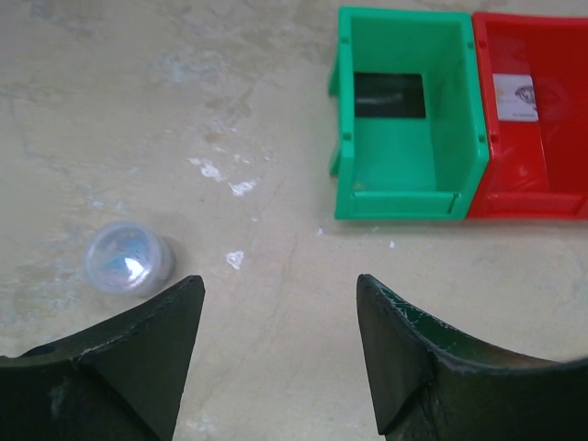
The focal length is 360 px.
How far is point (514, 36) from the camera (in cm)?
33.5
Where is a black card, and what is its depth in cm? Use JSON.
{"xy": [390, 95], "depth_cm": 37.7}
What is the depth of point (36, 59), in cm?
37.0
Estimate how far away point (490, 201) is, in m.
0.316
